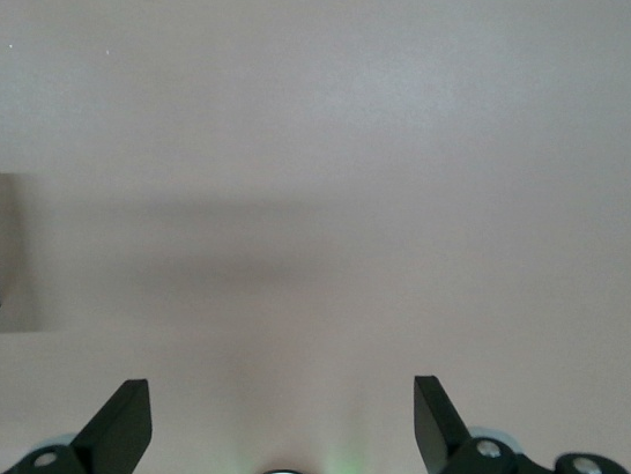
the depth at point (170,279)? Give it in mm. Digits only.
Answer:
685
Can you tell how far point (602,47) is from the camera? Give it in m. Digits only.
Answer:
0.587
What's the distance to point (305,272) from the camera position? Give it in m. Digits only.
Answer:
0.674
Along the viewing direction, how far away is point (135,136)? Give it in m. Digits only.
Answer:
0.635
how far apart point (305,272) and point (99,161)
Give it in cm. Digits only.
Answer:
34.3
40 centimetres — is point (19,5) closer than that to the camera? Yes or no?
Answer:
No.
